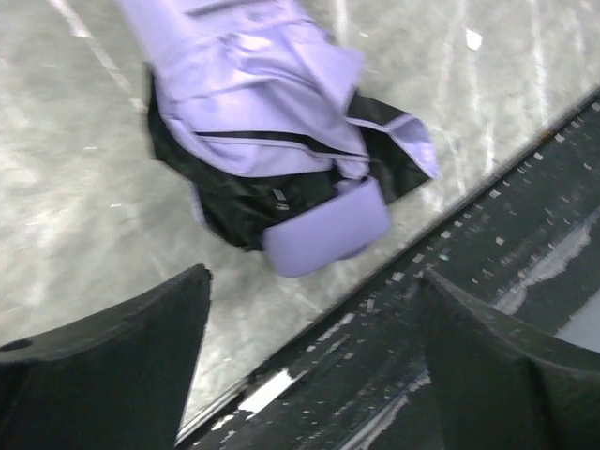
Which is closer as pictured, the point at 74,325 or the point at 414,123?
the point at 74,325

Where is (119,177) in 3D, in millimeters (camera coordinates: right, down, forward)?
(-79, -21, 184)

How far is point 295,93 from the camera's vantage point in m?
0.14

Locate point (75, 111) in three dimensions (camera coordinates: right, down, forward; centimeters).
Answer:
(-9.4, -4.8, 17.7)

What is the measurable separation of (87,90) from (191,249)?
8.1 centimetres

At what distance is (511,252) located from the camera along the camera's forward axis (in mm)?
248

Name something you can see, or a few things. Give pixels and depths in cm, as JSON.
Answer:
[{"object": "umbrella", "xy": [262, 122], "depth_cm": 13.8}, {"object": "smooth rounded lilac handle", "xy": [328, 240], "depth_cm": 15.9}]

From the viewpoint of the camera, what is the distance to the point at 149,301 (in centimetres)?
10.7

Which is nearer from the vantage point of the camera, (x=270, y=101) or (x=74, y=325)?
(x=74, y=325)

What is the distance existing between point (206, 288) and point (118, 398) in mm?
62

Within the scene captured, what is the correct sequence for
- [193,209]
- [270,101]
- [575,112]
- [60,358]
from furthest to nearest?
[575,112], [193,209], [270,101], [60,358]

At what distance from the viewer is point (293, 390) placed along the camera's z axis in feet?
0.72

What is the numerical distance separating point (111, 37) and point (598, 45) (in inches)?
11.34

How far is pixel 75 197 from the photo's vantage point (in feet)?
0.59

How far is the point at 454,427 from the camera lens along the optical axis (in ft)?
0.33

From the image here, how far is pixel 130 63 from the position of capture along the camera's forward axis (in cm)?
18.0

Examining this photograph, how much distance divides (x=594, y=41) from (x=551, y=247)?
138mm

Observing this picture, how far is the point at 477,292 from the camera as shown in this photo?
244 mm
